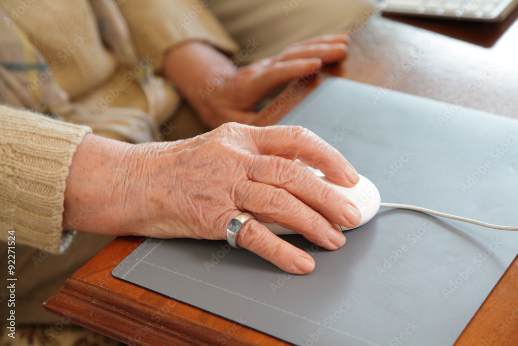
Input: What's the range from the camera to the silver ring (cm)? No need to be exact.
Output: 36
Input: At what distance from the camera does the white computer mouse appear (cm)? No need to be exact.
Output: 37
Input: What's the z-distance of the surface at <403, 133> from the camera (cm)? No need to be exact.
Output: 42
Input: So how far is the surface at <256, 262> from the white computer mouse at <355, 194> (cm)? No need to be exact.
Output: 7
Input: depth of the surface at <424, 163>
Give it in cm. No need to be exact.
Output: 39
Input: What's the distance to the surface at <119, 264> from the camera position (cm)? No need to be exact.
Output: 36
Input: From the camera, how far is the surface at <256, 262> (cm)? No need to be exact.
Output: 36
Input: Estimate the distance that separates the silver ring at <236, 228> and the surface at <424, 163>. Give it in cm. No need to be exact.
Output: 14
